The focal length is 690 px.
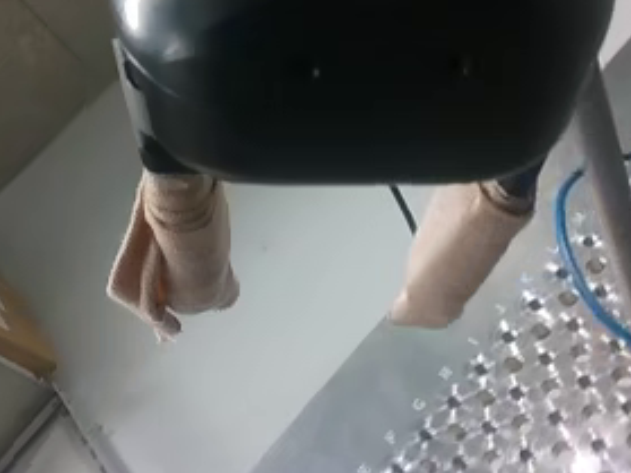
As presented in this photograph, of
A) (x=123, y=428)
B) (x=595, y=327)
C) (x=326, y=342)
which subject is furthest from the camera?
(x=123, y=428)

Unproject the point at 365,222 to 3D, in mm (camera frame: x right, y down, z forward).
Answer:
(99, -27, 1376)

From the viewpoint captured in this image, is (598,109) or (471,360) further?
(471,360)

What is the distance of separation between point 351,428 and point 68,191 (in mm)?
1867

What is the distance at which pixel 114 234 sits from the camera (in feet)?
5.825

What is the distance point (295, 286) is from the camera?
136.7 centimetres

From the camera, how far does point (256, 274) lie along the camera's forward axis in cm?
143.7

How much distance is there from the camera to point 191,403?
1.319 meters

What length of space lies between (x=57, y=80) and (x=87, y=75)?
0.327 ft

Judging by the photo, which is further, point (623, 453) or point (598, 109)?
point (623, 453)

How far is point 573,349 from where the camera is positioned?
1.000 feet

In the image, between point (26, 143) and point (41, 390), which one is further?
point (26, 143)

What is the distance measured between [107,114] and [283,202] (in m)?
0.959

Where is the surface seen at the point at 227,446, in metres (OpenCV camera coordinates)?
(-0.159, 0.379, 1.225)

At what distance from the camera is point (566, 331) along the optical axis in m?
0.310

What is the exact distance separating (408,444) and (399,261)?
97.4cm

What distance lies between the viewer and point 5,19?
82.34 inches

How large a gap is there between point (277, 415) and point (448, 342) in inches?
36.64

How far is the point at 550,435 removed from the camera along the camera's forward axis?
0.287 m

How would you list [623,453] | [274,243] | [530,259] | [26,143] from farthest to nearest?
[26,143], [274,243], [530,259], [623,453]

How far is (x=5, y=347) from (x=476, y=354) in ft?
4.280

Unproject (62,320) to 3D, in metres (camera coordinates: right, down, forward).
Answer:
(-0.619, 0.205, 1.653)

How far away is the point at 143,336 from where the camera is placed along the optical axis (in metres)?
1.488
